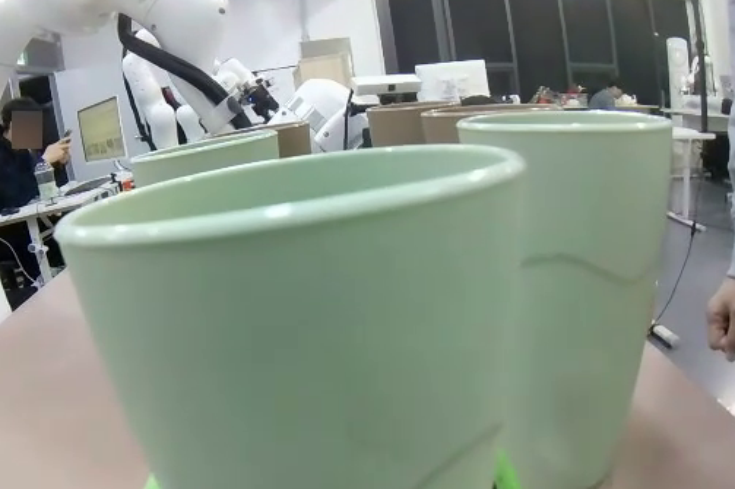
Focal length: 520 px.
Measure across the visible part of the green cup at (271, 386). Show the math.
Real span ≈ 5.9 cm
Endpoints: (115, 388), (506, 385)
Span in pixels = √((506 - 115)² + (388 - 385)²) = 391 px
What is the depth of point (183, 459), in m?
0.073
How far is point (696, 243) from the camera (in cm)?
289.5
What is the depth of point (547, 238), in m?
0.163
